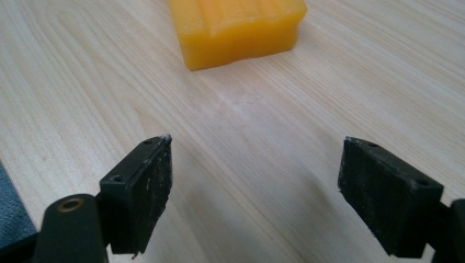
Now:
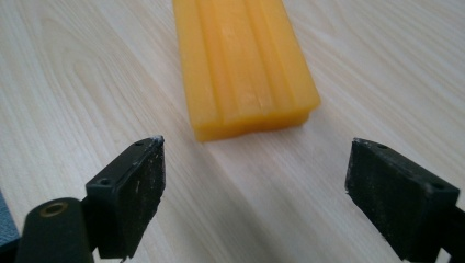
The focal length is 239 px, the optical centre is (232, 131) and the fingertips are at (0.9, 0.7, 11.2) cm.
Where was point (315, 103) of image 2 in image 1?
[301, 10]
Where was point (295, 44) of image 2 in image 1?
out of view
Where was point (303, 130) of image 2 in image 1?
[295, 56]
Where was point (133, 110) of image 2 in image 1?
[120, 49]
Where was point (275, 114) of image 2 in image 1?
[263, 21]
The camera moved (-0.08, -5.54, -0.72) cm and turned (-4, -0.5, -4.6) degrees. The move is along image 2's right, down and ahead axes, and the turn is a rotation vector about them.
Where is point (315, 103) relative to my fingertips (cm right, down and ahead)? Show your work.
In image 1: (301, 10)
Lens distortion: small
Without the rotation = (301, 10) rotated by (4, 0.5, 4.6) degrees = (317, -6)
Disparity in y = -6 − 103 = -109 px
Pixels from centre = -6 − 131 = -137 px
Depth = (focal length × move down − pixels from centre × move ahead) / disparity = (239 × (-5.54) − (-137) × (-0.72)) / (-109) = (-1324.06 − 98.64) / (-109) = -1422.7 / (-109) = 13.1 cm
Right of the camera = (x − centre x) × depth / focal length = (315 − 232) × 13.1 / 239 = 4.5 cm
Down from the camera = (y − centre y) × depth / focal length = (103 − 131) × 13.1 / 239 = -1.5 cm
Offset = (right, down, depth) − fingertips = (4.5, -1.5, 13.1) − (0.9, 0.7, 11.2) = (3.6, -2.2, 1.9) cm
Between the fingers? no
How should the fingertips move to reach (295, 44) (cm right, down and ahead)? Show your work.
In image 1: out of view, so can't triangulate
Depth by eye ≈ 14.4 cm
Right of the camera = (x − centre x) × depth / focal length = (295 − 232) × 14.4 / 239 = 3.8 cm
Down from the camera = (y − centre y) × depth / focal length = (44 − 131) × 14.4 / 239 = -5.2 cm
Offset = (right, down, depth) − fingertips = (3.8, -5.2, 14.4) − (0.9, 0.7, 11.2) = (2.9, -5.9, 3.2) cm
Between the fingers? no
